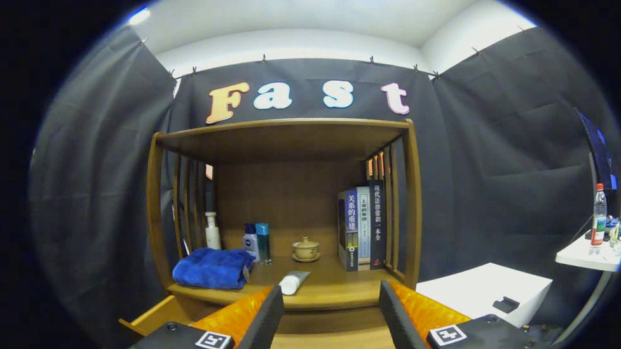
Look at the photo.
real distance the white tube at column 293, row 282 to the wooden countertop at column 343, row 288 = 0.111 m
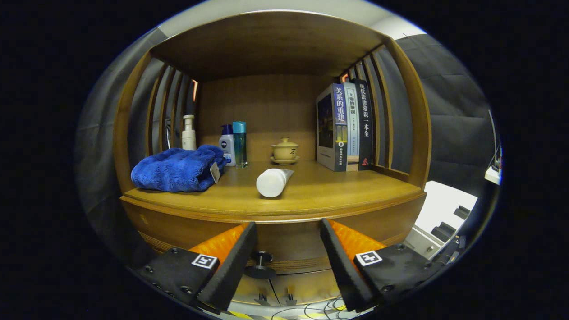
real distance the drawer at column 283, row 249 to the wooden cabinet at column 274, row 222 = 0.046 m
